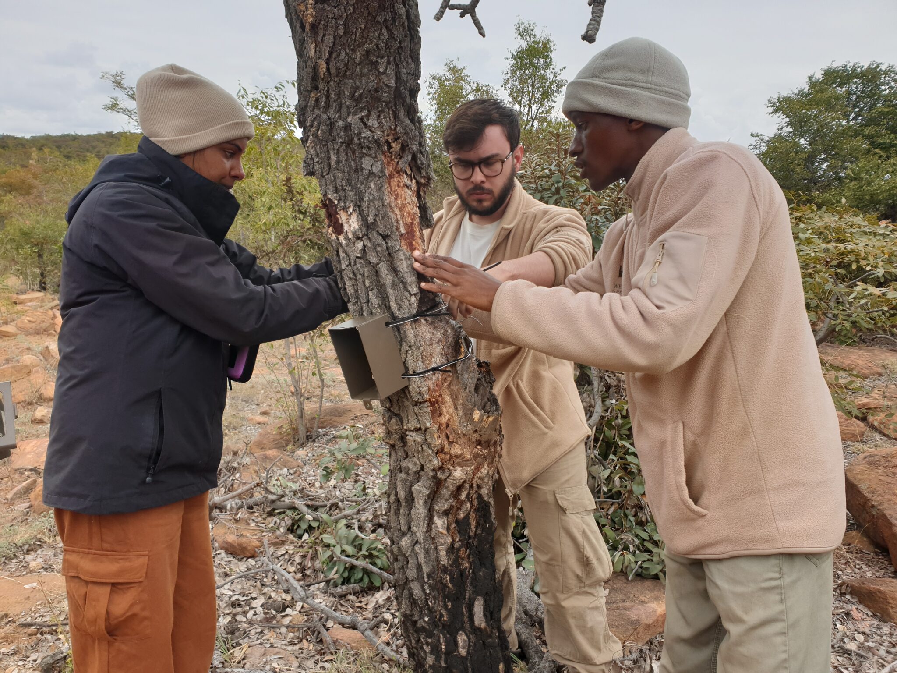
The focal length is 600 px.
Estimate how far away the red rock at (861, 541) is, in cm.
353.3
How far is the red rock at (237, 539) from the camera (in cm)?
330.9
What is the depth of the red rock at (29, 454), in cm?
531.2
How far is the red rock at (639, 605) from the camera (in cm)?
276.0
